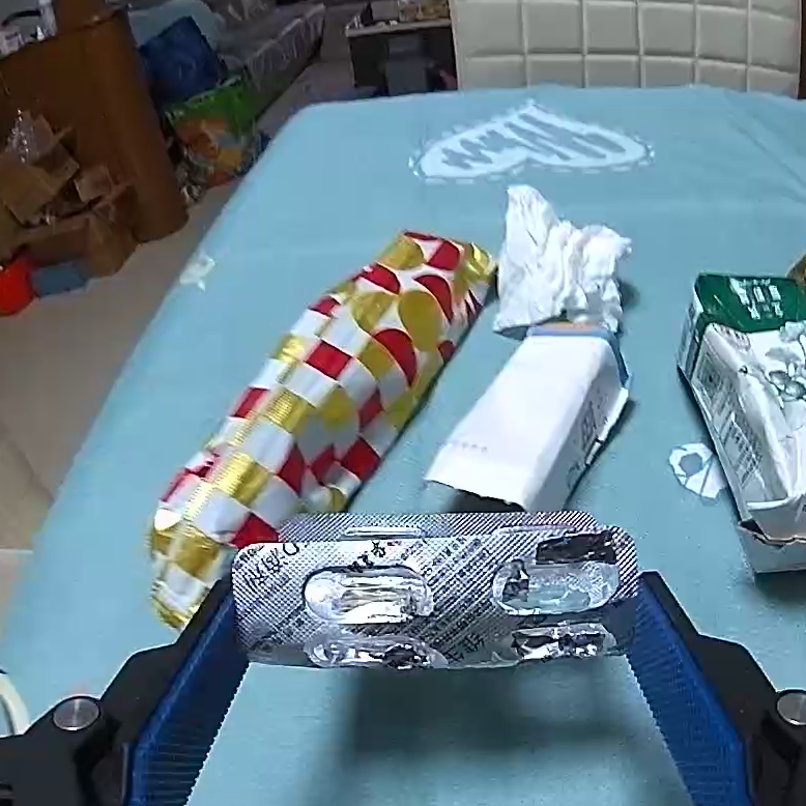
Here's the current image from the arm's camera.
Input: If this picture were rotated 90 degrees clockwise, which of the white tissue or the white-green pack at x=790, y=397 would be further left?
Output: the white-green pack
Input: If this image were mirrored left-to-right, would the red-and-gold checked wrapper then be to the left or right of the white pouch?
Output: right
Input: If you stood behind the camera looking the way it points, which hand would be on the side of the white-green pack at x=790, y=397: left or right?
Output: right
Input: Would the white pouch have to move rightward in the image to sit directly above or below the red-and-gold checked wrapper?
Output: no
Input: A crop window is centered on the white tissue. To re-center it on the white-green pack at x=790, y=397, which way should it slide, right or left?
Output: right
